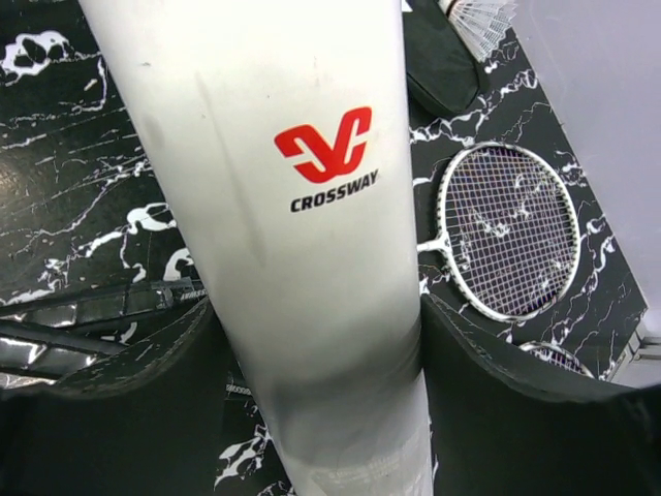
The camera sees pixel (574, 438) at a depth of 0.053 meters.
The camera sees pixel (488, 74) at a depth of 0.489 meters.
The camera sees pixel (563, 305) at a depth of 0.493 meters.
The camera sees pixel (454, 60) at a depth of 0.435 meters.
